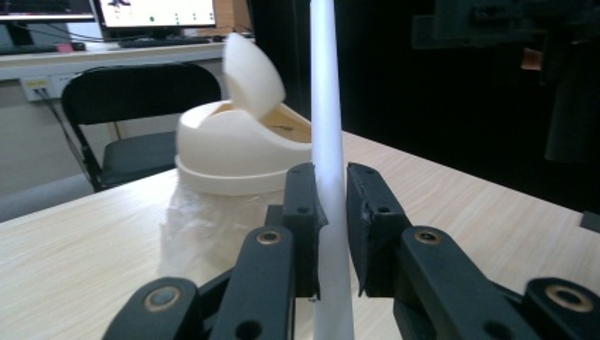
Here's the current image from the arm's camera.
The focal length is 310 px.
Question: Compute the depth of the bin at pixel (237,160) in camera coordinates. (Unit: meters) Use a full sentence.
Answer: From where the picture was taken, the bin at pixel (237,160) is about 0.224 m away.

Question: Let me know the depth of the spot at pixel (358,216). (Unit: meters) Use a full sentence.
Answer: The depth of the spot at pixel (358,216) is 0.086 m.

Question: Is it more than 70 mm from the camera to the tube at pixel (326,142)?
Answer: yes

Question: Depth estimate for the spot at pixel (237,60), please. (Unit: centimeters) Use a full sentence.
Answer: Relative to the camera, the spot at pixel (237,60) sits at a depth of 22.5 cm.

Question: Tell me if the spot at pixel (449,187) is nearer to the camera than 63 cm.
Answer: yes

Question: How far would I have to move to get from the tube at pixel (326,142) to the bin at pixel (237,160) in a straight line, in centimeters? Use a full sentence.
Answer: Between the tube at pixel (326,142) and the bin at pixel (237,160), the distance is 11.8 cm.

